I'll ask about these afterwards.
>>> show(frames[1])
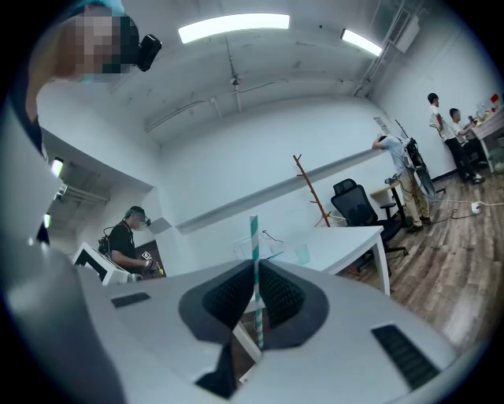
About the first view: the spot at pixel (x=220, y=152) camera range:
1.72 m
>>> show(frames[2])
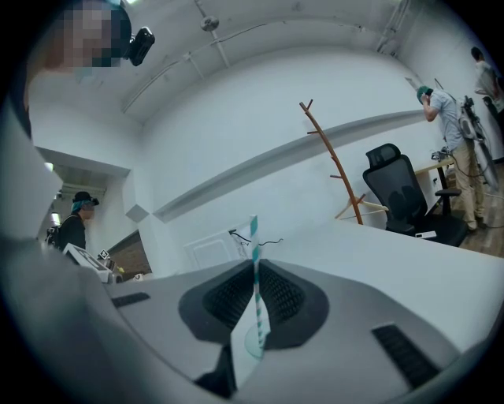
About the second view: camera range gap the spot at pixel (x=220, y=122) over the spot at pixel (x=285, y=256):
0.45 m
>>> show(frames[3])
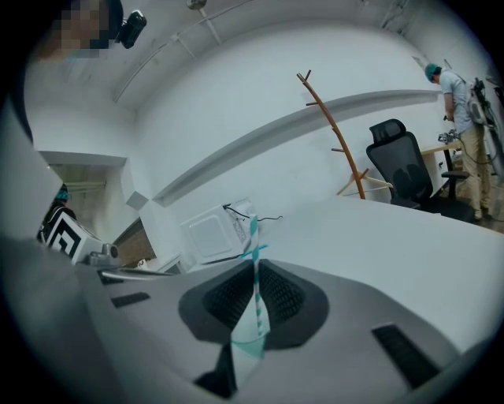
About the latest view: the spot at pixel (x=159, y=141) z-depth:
1.10 m
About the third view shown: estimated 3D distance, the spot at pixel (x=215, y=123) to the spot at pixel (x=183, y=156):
0.45 m
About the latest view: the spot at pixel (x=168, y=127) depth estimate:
1.05 m
